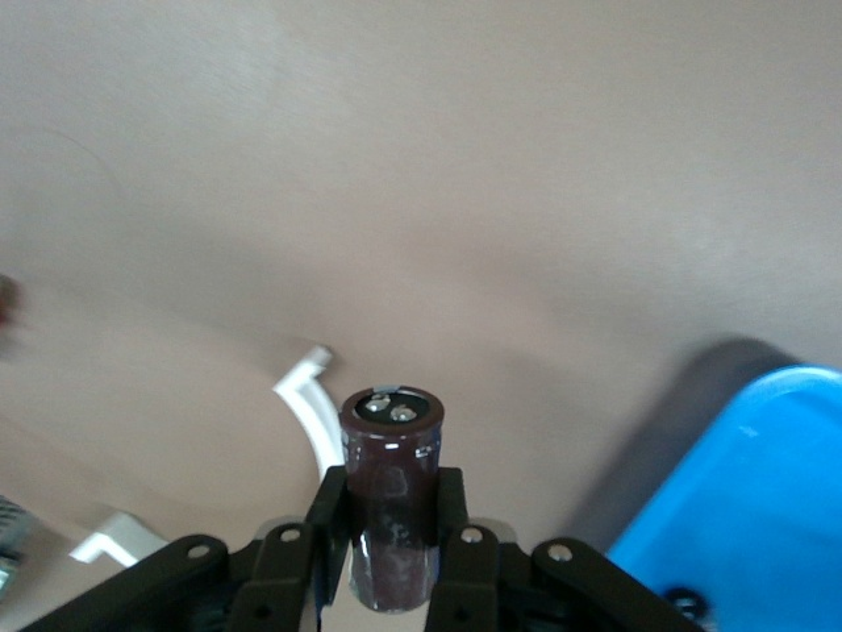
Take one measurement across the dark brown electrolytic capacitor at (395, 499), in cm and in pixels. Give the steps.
Real size: about 2.3 cm
Opposite edges: (351, 499), (434, 499)
Size in the image = 434 - 351 = 83 px
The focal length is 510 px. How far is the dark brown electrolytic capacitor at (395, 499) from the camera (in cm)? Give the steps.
Distance = focal length * real size / size in the image = 510 * 2.3 / 83 = 14.1 cm
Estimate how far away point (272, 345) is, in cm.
28.4
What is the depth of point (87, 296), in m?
0.28
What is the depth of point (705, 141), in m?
0.24
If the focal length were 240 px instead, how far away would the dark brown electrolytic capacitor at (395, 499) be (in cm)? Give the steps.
Distance = focal length * real size / size in the image = 240 * 2.3 / 83 = 6.7 cm
